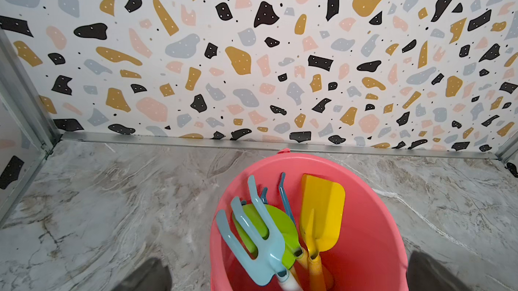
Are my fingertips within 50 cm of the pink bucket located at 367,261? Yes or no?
Yes
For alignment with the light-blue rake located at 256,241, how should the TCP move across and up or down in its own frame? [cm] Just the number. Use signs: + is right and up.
(-3.5, -13.6)
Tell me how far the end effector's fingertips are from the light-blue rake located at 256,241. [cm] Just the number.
18.9
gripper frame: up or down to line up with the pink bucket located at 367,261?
down
